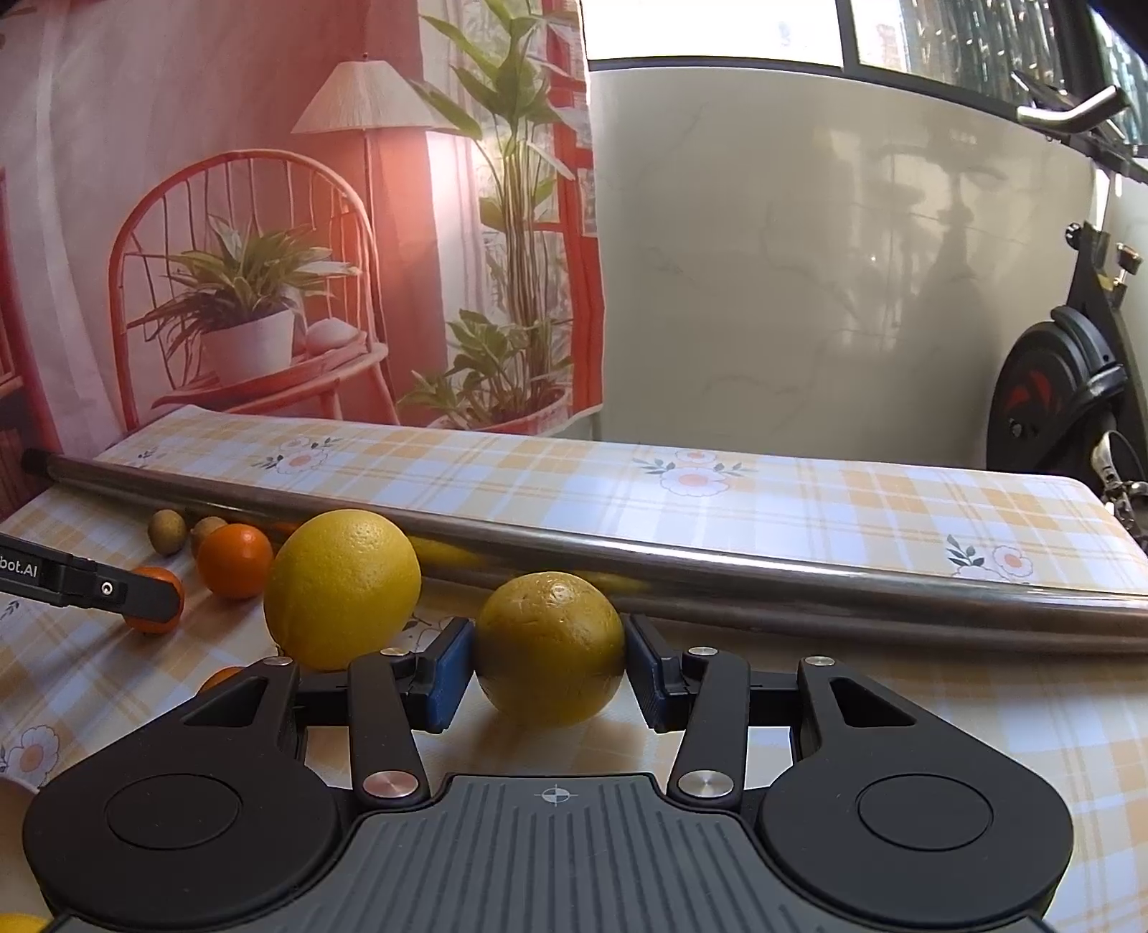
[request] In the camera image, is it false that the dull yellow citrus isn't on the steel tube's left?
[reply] Yes.
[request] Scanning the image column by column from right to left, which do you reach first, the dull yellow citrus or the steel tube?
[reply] The steel tube.
